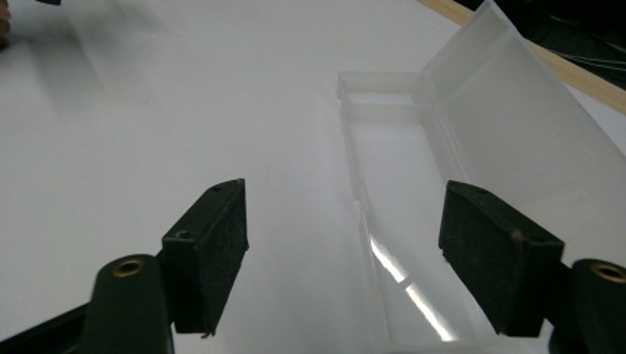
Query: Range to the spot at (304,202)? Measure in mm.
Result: 215 millimetres
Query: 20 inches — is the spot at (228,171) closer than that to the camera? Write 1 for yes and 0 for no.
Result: 1
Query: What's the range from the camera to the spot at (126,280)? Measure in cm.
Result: 6.1 centimetres
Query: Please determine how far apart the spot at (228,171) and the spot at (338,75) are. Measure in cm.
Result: 12.9 centimetres
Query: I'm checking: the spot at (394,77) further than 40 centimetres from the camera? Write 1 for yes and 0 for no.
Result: 0
